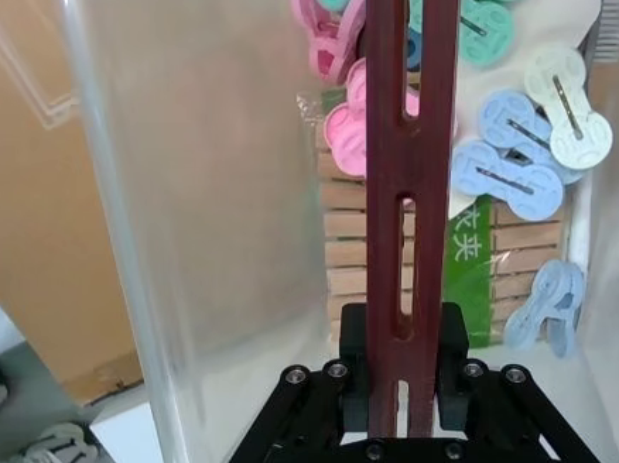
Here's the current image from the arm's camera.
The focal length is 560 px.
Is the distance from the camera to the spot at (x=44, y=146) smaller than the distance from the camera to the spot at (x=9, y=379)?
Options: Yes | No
Yes
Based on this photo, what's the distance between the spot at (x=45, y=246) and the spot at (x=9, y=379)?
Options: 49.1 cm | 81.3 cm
81.3 cm
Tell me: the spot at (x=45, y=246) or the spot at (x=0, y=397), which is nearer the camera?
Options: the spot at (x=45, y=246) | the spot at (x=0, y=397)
the spot at (x=45, y=246)
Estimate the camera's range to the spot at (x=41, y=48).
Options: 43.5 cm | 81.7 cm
43.5 cm
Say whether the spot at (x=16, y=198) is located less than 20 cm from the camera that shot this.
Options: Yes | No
No
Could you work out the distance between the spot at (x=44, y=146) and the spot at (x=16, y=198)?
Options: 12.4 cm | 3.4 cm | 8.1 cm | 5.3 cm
5.3 cm
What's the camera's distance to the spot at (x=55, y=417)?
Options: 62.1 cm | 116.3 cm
116.3 cm
